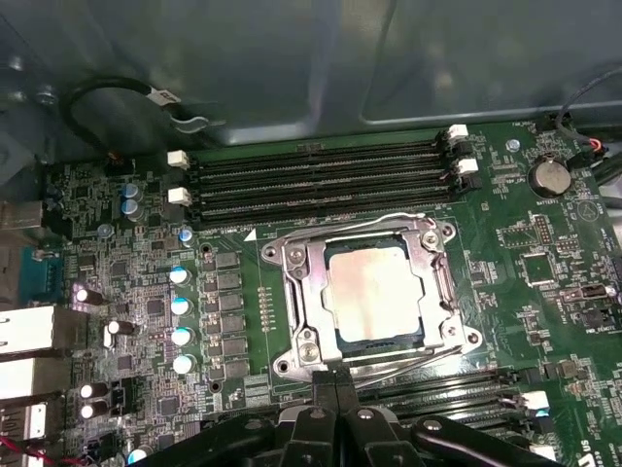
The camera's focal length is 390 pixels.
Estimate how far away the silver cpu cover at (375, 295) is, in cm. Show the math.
True span: about 8.3 cm
Endpoints: (287, 311), (452, 282)
Span in the image = sqrt((452 - 287)^2 + (311 - 282)^2) = 168 px
Depth = focal length * true span / span in the image = 390 * 8.3 / 168 = 19.3 cm
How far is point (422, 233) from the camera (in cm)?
19.8
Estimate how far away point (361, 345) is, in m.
0.18
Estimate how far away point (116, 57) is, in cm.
14.8
